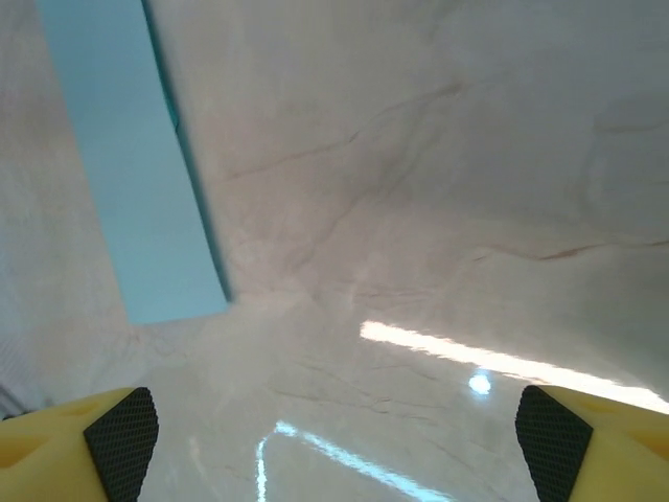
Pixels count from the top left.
Say how much deeper point <388, 448> sits than point <572, 163>. Measure in centimeters. Return JSON. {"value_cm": 5.5}
I want to know how far point <500, 334> is from the camera. Measure in centimeters. Return JSON. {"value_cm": 12.2}
Camera-to-point <630, 284> range, in centimeters? Return JSON. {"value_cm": 10.0}
